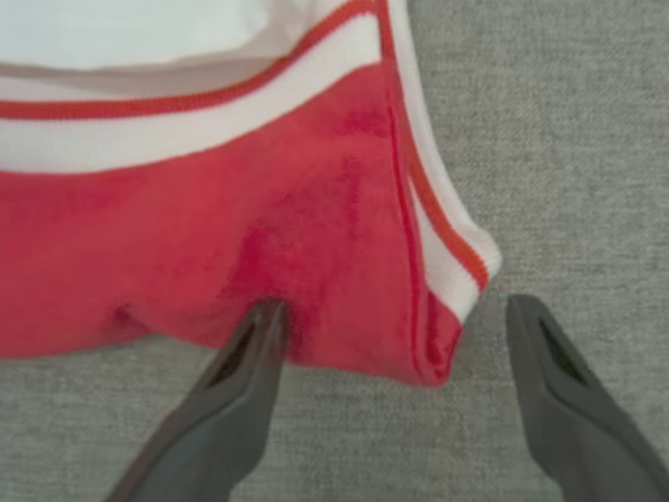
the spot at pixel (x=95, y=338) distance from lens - 5 inches
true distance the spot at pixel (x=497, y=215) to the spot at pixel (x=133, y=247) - 3 inches
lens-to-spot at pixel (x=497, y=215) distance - 4 inches
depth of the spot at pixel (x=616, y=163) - 4 inches
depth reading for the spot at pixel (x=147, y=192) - 5 inches
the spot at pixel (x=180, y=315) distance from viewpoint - 4 inches
